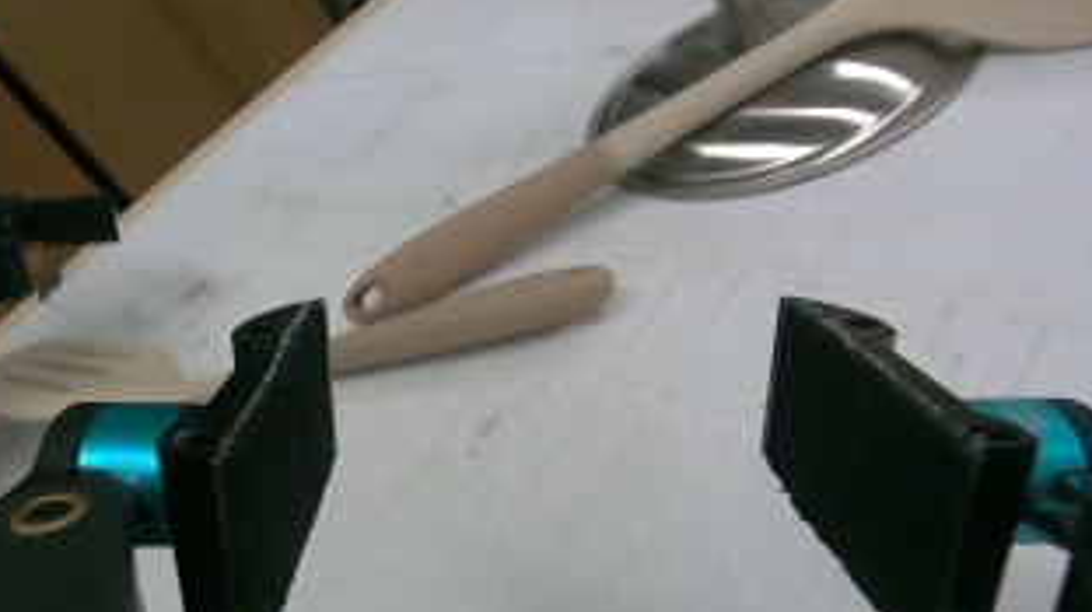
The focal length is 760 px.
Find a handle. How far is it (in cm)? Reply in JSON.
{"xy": [502, 222], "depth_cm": 28.1}
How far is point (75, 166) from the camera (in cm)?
179.9
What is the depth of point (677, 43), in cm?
33.8
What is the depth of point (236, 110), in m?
1.99
